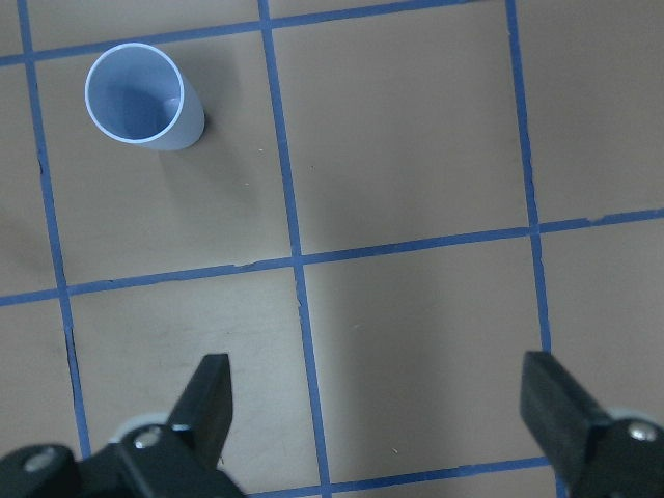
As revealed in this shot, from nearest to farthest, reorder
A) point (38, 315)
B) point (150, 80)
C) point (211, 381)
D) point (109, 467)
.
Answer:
1. point (109, 467)
2. point (211, 381)
3. point (150, 80)
4. point (38, 315)

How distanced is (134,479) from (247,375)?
0.409 metres

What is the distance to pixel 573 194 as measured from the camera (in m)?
0.488

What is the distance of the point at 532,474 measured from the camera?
1.582 ft

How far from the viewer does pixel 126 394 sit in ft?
1.594

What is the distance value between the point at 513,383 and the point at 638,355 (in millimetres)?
131

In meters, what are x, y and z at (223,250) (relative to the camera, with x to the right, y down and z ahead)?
(-0.113, 0.000, 0.488)

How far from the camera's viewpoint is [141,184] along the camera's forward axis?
0.490 m

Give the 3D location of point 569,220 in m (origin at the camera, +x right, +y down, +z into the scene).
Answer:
(0.238, -0.031, 0.488)

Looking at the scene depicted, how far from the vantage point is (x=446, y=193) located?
48.8 cm

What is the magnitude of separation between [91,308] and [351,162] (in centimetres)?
30.2

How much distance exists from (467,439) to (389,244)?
0.692 feet

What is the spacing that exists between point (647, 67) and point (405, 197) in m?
0.284

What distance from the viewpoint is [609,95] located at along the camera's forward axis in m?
0.491

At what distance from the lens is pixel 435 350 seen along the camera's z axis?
0.485 m

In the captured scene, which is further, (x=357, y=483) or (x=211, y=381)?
(x=357, y=483)

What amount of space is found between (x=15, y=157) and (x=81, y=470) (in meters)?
0.499

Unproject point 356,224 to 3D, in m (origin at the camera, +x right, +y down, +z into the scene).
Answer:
(0.022, -0.027, 0.488)

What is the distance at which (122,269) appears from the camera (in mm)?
488

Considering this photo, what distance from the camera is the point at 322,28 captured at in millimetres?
491

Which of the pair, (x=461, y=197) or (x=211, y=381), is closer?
(x=211, y=381)

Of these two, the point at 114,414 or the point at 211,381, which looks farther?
the point at 114,414

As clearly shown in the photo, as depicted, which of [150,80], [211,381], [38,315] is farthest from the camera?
[38,315]
